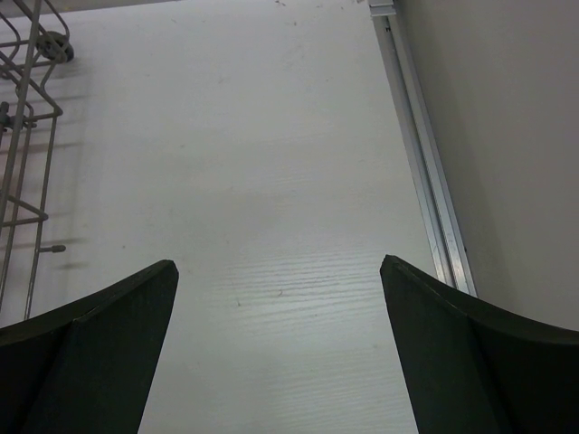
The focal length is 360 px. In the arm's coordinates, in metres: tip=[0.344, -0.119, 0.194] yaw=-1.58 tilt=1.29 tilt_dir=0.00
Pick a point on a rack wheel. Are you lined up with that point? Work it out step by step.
Rack wheel: at (45, 45)
Where the gripper would land, going straight down: (292, 323)
Gap right in the picture ≈ -0.267 m
Gap up in the picture ≈ 0.294 m
Picture right, in the arm's axes = (cos(yaw), sin(yaw)) = (cos(-1.58), sin(-1.58)) = (-0.009, -1.000)
Picture up, in the arm's axes = (-sin(yaw), cos(yaw)) = (1.000, -0.009)
Move = gap right · picture right + gap up · picture up = -0.267 · (-0.009, -1.000) + 0.294 · (1.000, -0.009) = (0.296, 0.264) m
Goal = tip + move = (0.344, -0.119) + (0.296, 0.264) = (0.640, 0.145) m
Length of the move = √(0.296² + 0.264²) = 0.397 m
Lined up (within 0.02 m)? 0.397 ≥ 0.02, so no
